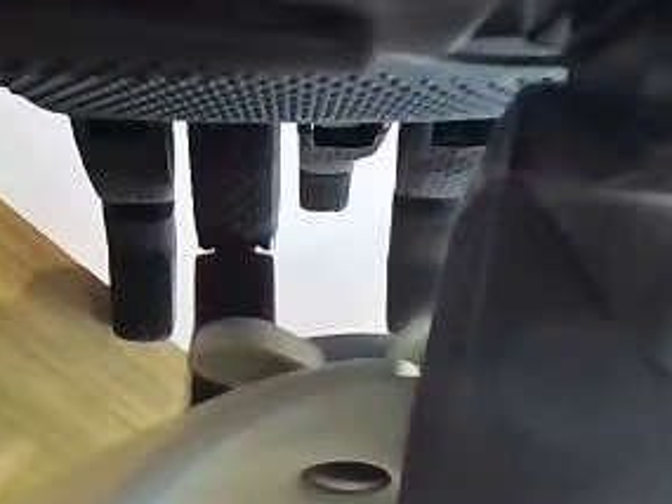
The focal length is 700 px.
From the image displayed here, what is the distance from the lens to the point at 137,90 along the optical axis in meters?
0.081

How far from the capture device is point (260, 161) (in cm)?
12.5

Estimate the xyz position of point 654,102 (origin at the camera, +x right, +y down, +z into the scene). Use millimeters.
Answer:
(25, -12, 56)

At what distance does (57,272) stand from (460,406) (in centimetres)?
12.7

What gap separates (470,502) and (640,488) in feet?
0.043

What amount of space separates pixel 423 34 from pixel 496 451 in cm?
3.4

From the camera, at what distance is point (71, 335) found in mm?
166

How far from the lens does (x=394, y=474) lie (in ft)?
0.325

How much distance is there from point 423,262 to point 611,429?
6.9 cm

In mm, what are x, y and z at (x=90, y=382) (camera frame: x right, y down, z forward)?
(-61, 33, 172)

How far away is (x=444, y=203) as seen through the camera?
0.122m

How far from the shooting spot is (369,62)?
5.9 centimetres

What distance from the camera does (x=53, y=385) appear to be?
0.166 meters

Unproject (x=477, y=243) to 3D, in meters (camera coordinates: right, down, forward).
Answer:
(0.012, -0.001, 0.058)

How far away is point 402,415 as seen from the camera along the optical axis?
0.092 meters

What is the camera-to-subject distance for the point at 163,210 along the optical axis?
13.6 cm
